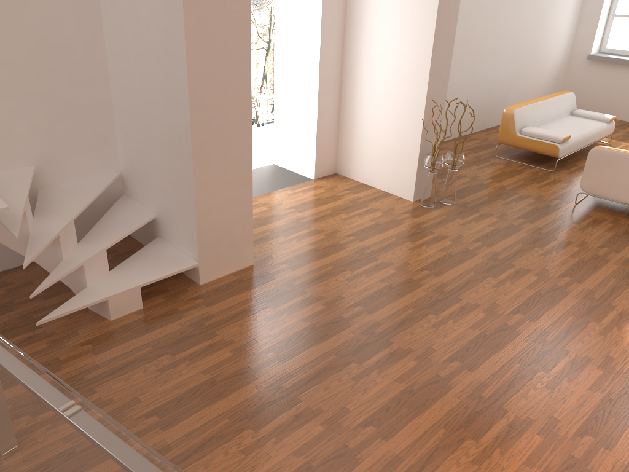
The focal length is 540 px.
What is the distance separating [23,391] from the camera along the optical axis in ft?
6.34

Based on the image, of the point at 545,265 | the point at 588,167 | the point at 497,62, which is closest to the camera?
the point at 545,265

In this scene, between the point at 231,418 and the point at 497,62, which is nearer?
the point at 231,418

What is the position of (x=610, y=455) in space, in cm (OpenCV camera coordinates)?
(149, 110, 274)

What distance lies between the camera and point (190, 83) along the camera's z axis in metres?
3.41

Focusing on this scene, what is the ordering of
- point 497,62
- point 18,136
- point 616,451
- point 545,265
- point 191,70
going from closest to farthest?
point 616,451, point 191,70, point 18,136, point 545,265, point 497,62

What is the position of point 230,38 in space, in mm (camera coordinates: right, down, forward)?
(-542, -1267, 3494)

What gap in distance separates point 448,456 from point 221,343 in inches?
59.1

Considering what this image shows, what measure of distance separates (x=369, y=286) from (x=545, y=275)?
147cm

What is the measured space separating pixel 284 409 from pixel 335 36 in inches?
160

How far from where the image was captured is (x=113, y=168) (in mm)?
4449

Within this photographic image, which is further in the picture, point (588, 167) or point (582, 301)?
point (588, 167)

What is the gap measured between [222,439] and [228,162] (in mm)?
1893

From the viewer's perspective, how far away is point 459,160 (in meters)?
5.41

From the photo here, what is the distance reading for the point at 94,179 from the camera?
14.2ft

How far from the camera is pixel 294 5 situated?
5.65 m

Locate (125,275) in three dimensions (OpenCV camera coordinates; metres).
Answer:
(-1.30, 0.27, 3.76)

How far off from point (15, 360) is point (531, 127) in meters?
6.55

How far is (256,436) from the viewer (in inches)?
109

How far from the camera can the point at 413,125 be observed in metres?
5.41

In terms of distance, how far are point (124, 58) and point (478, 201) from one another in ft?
12.2

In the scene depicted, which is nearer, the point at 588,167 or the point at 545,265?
the point at 545,265

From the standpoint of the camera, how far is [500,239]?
494 centimetres
